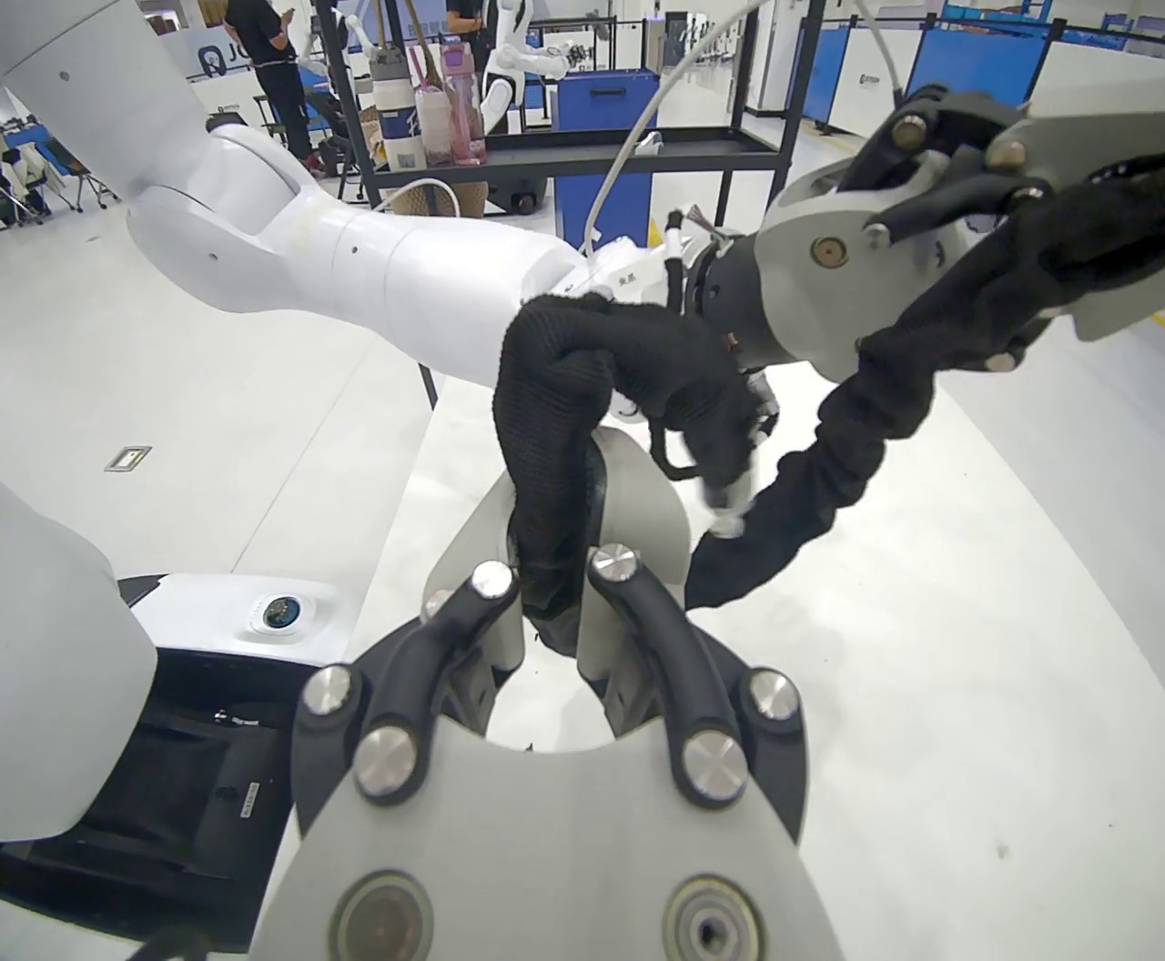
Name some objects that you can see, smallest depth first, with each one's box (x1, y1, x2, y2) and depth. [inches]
- white tumbler: [370, 46, 426, 172]; 31.1 in
- pink water bottle: [441, 41, 486, 166]; 34.0 in
- blue cabinet: [552, 69, 659, 248]; 66.1 in
- blue partition panel: [804, 26, 849, 123]; 162.4 in

